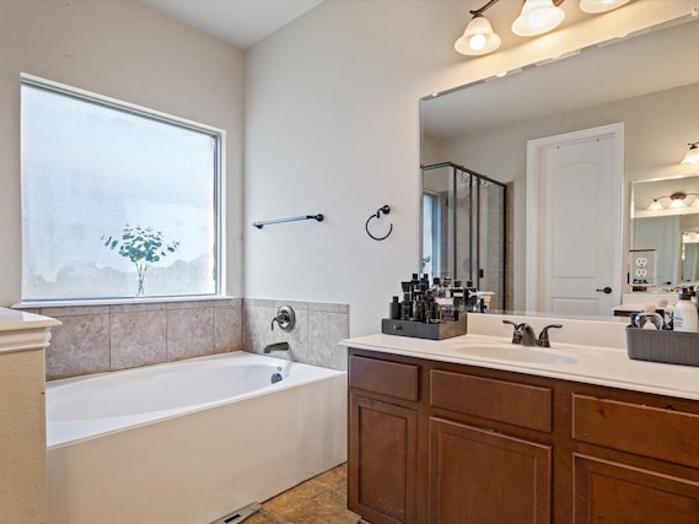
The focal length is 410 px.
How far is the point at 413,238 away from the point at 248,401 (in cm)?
119

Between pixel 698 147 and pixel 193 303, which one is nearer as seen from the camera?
pixel 698 147

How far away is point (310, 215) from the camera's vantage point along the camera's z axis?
109 inches

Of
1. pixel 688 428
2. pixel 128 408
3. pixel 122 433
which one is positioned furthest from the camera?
pixel 128 408

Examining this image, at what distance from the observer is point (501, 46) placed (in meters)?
1.92

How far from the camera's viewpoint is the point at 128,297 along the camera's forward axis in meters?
2.69

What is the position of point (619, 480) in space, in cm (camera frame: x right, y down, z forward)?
(74, 60, 113)

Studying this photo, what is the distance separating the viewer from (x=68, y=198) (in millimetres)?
2450

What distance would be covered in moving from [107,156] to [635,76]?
284cm

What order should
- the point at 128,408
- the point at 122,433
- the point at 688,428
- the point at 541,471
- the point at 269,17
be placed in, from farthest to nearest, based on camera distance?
the point at 269,17 > the point at 128,408 > the point at 122,433 > the point at 541,471 > the point at 688,428

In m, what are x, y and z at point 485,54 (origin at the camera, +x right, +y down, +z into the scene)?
(0.65, -1.00, 1.98)

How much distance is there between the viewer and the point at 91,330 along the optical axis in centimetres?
243

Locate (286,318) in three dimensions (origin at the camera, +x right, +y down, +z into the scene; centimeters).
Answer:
(-43, 39, 285)

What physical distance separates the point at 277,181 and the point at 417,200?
1197 mm

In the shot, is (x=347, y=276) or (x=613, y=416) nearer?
(x=613, y=416)

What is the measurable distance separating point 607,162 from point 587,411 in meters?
1.04

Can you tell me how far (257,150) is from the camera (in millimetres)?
3152

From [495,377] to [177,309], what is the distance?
2205mm

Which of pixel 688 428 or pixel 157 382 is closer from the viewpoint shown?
pixel 688 428

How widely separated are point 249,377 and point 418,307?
1.44m

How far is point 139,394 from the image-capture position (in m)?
2.44

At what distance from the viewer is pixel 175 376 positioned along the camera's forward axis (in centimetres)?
262

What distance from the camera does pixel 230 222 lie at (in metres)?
3.19
